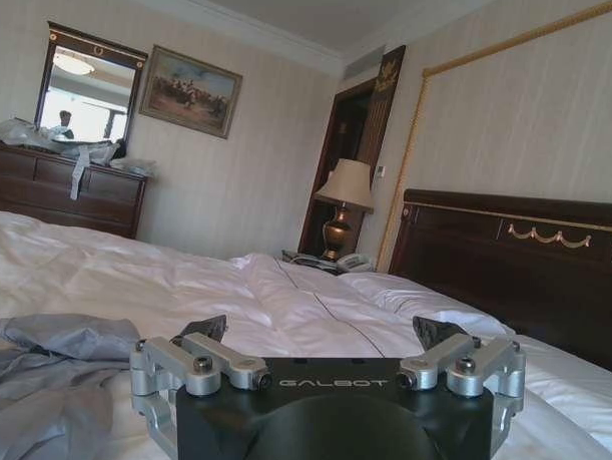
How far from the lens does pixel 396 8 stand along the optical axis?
2934 millimetres

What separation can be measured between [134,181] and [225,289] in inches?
83.87

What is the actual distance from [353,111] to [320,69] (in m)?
0.544

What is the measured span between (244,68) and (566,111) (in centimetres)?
288.5

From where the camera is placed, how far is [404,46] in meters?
2.933

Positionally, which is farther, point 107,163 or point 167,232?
point 167,232

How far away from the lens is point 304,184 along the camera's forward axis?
4.098 meters

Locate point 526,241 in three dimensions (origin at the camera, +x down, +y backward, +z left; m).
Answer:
(0.045, -1.610, -0.903)

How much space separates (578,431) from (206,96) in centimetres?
363.7

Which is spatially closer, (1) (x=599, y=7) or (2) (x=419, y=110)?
(1) (x=599, y=7)

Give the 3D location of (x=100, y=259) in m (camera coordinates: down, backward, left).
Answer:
(0.098, -1.313, 0.696)

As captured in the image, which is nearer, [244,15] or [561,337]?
[561,337]

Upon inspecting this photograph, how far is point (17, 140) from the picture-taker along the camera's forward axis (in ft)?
9.286

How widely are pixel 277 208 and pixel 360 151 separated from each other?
45.26 inches

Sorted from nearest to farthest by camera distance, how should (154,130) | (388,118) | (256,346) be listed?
1. (256,346)
2. (388,118)
3. (154,130)

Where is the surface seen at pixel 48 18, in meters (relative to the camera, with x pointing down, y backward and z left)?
(-1.725, -3.155, 2.097)

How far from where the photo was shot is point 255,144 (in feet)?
12.707

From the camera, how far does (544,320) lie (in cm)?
148.4

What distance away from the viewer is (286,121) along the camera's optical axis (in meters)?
3.943

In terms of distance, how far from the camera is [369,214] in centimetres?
294.5

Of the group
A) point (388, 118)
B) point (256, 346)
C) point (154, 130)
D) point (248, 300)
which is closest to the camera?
point (256, 346)

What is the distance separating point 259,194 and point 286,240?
55.3 centimetres

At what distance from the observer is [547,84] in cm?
173.5
